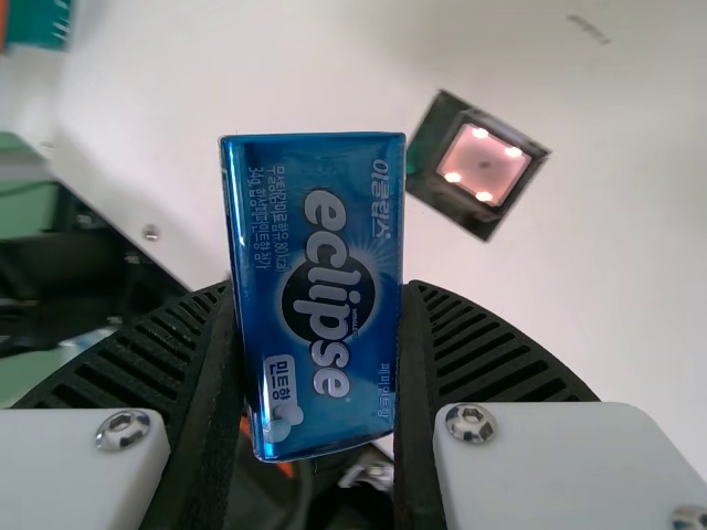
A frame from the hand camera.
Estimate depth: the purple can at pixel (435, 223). Not in frame.
